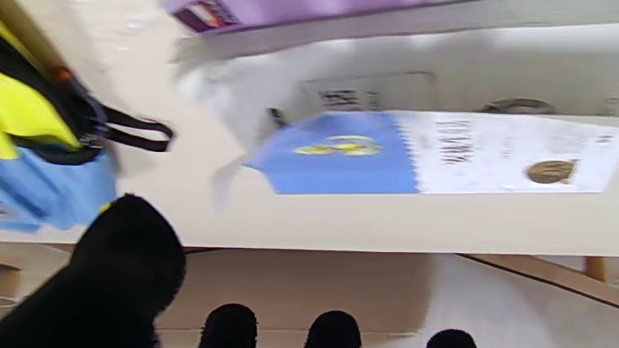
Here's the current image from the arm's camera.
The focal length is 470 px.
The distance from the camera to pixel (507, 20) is 20.6 centimeters.
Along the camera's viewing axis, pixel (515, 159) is 29.2 centimeters out.
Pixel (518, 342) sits 43.4 centimeters from the camera.
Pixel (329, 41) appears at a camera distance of 23.5 centimeters.
